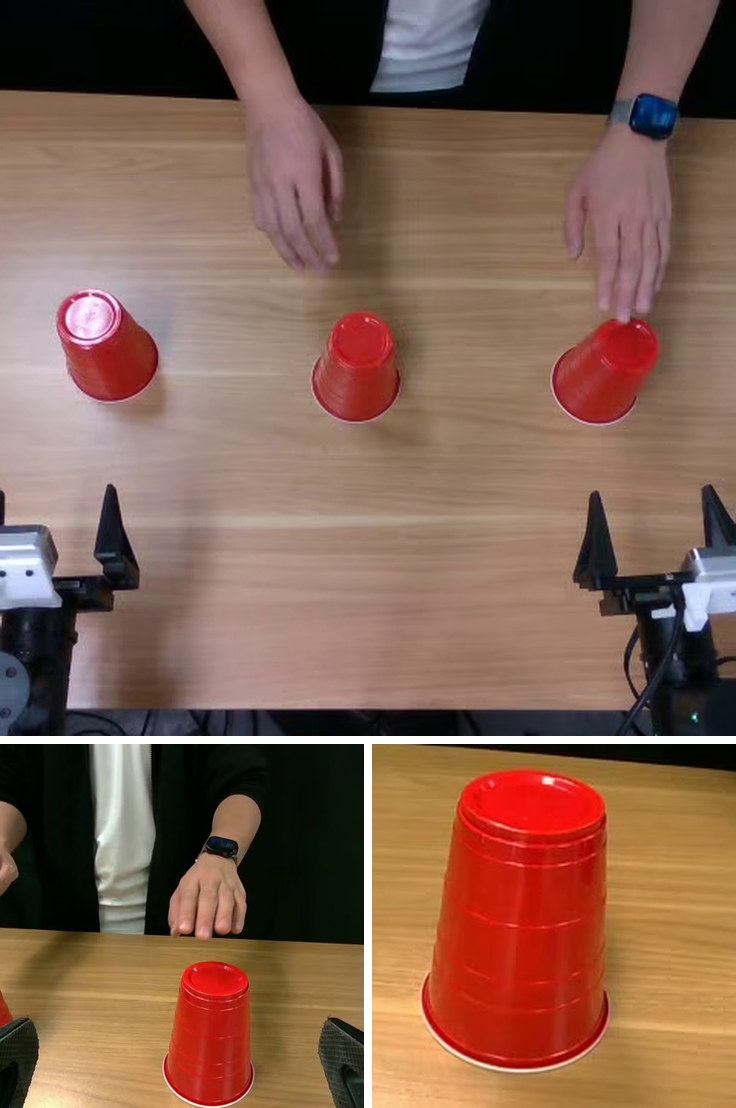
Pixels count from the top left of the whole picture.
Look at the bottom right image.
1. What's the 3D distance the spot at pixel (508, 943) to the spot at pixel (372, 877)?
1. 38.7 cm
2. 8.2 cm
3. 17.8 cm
3. 17.8 cm
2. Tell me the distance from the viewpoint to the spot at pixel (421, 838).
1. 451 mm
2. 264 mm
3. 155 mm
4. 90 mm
1. 451 mm
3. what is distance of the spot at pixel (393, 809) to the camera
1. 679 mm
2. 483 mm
2. 483 mm
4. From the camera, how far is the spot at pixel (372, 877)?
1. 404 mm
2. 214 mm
1. 404 mm
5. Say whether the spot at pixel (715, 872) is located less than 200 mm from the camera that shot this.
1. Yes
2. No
2. No
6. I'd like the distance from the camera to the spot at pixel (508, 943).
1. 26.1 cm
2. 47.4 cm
1. 26.1 cm
